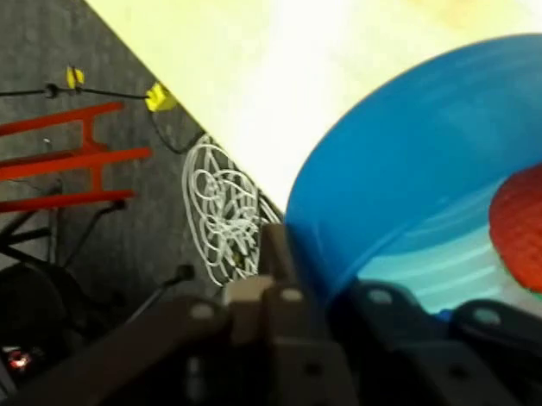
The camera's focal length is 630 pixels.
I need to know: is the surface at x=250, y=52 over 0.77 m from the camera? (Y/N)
N
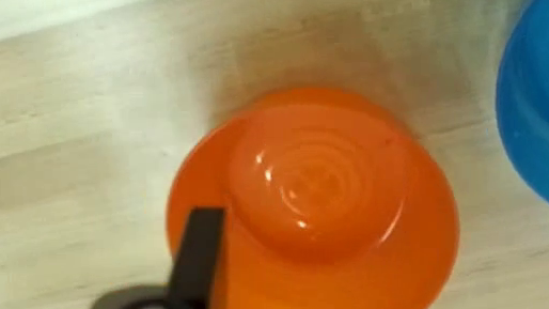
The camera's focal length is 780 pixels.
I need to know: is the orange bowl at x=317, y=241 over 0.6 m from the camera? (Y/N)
N
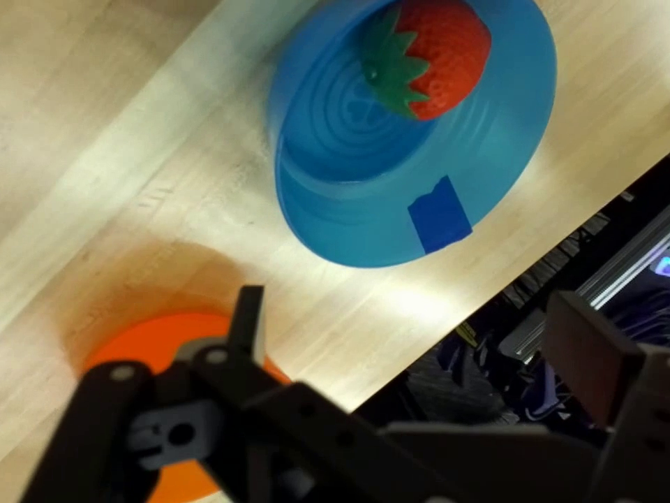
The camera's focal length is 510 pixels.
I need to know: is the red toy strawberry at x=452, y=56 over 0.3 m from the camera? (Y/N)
N
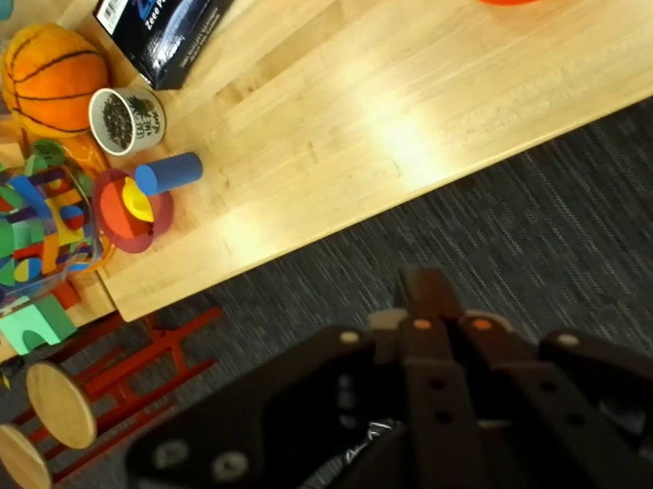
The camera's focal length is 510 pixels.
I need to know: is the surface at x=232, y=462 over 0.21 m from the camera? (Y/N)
N
